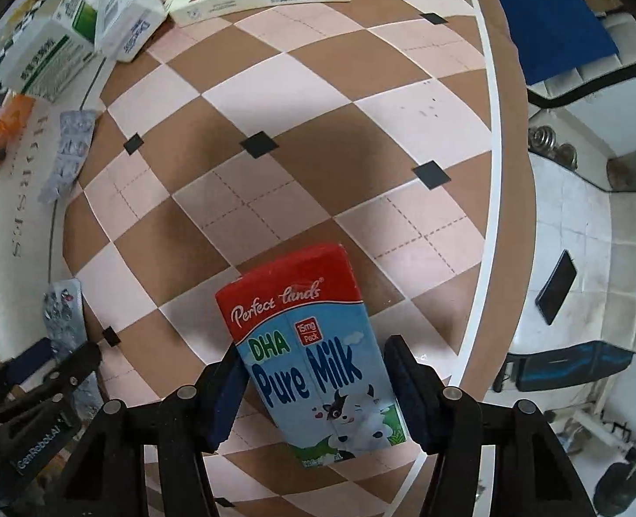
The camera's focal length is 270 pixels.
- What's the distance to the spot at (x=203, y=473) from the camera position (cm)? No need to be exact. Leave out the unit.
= 4
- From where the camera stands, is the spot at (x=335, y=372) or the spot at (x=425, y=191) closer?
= spot at (x=335, y=372)
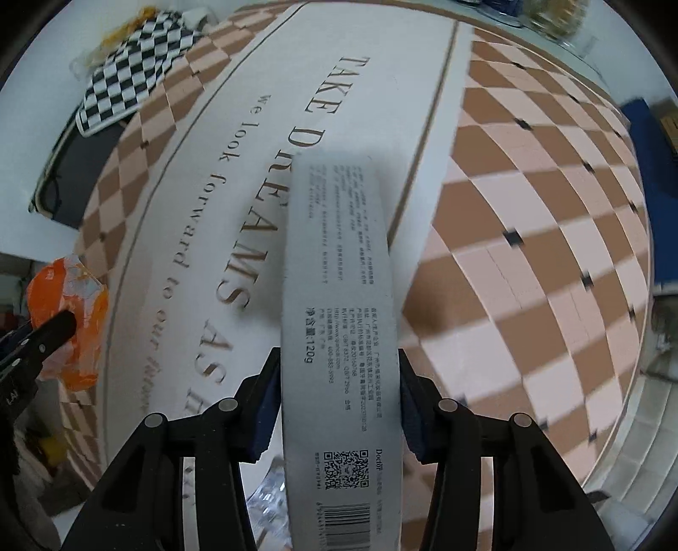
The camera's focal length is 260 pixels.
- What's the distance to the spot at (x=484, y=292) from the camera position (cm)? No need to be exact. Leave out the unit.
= 12
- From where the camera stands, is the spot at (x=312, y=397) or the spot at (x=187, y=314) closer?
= spot at (x=312, y=397)
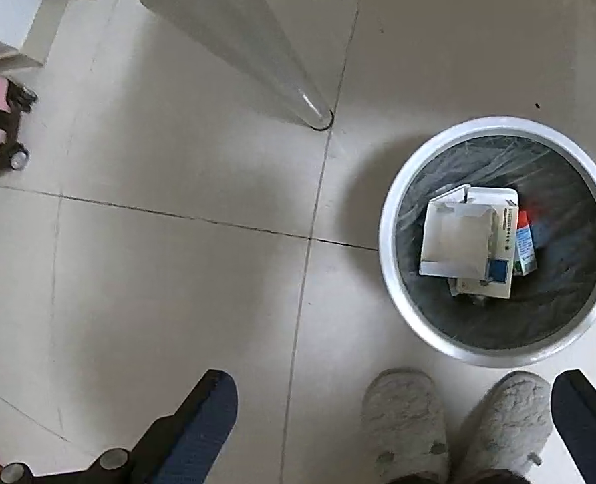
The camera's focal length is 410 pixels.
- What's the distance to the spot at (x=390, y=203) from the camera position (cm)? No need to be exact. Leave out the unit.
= 38
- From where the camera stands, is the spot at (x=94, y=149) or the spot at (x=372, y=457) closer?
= spot at (x=372, y=457)
